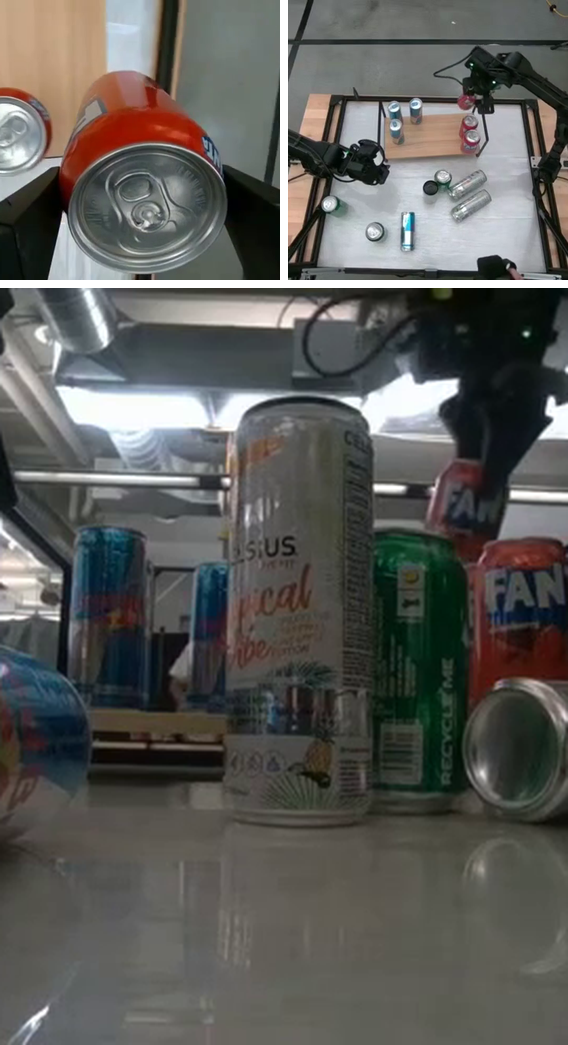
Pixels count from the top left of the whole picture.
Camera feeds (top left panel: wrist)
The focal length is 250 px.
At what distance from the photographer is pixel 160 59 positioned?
36.7 cm

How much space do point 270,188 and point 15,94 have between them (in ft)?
0.513

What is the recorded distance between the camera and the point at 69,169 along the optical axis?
8.8cm

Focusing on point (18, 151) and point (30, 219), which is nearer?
point (30, 219)

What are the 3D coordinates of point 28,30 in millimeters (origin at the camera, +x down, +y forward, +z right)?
(-118, 260, -120)

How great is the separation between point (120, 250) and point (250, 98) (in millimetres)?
1548

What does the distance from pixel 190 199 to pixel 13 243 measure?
58mm

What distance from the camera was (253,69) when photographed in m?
1.461

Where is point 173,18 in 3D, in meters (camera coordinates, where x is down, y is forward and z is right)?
(-0.171, 0.360, 0.047)

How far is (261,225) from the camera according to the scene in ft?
0.255

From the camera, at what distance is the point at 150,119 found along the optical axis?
8.9 cm

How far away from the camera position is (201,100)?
1.362 m

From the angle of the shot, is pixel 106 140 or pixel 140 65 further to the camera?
pixel 140 65

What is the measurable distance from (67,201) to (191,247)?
0.049 m

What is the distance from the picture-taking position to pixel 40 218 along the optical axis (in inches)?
3.10

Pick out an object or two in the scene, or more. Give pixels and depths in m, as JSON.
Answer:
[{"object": "red soda can", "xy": [141, 193], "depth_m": 0.089}]

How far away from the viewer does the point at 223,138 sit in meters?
1.459

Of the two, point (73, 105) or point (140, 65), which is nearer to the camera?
point (73, 105)
